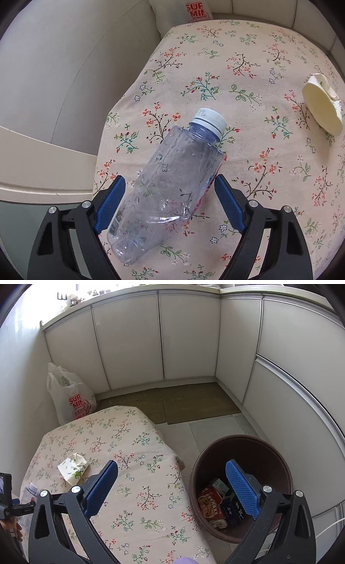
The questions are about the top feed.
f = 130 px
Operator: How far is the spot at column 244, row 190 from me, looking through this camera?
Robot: It's roughly 4.7in from the lens.
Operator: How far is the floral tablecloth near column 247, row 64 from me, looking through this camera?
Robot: It's roughly 5.8in from the lens.
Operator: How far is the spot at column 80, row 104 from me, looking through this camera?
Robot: It's roughly 10.1in from the lens.
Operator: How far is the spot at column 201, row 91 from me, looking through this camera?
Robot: It's roughly 6.4in from the lens.
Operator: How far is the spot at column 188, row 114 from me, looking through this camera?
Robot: It's roughly 6.3in from the lens.
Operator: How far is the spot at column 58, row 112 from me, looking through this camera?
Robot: It's roughly 8.0in from the lens.
